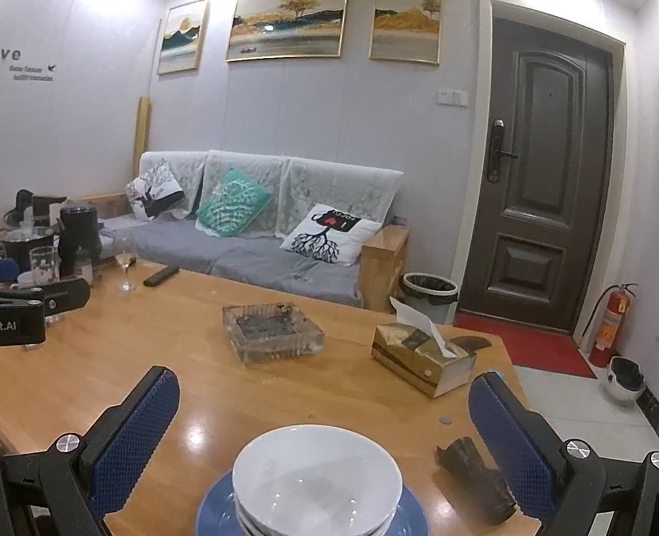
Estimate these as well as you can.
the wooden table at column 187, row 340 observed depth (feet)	1.9
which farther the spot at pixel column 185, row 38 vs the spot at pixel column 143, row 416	spot at pixel column 185, row 38
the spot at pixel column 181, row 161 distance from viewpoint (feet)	6.9
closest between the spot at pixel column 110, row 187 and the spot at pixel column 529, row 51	spot at pixel column 529, row 51
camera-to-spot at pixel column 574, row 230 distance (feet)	5.8
